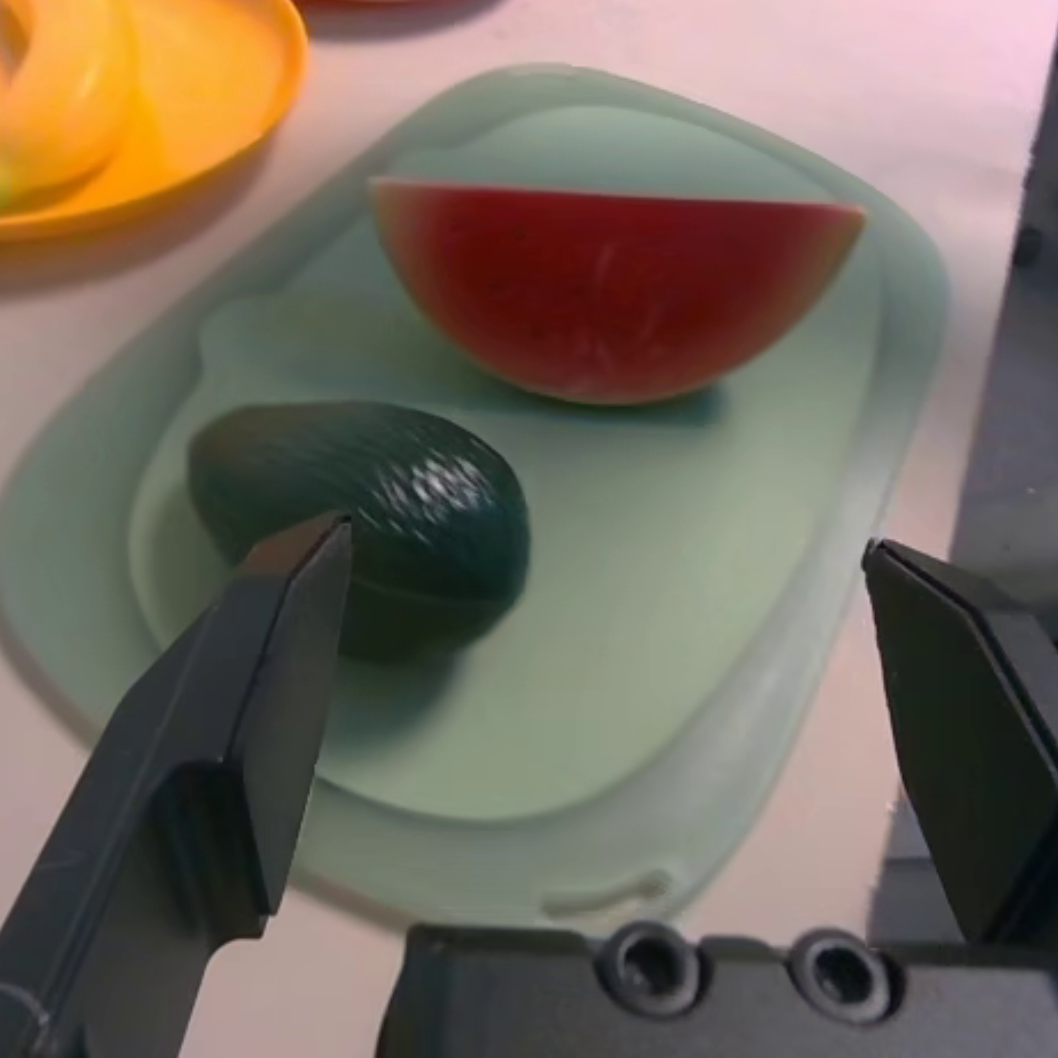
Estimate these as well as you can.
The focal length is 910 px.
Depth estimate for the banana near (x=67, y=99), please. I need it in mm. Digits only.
307

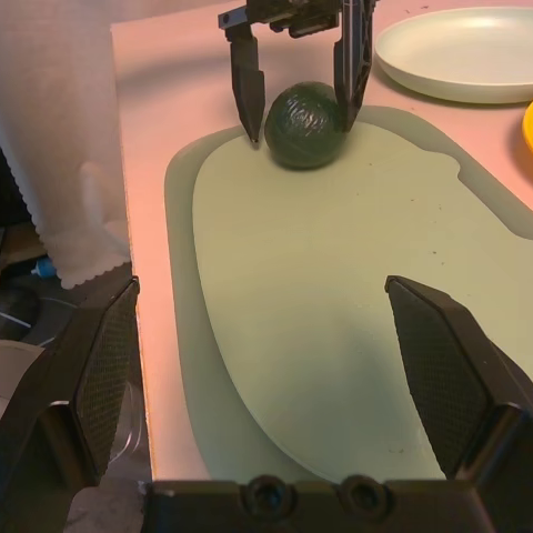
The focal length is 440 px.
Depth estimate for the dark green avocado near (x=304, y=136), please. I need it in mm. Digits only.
300

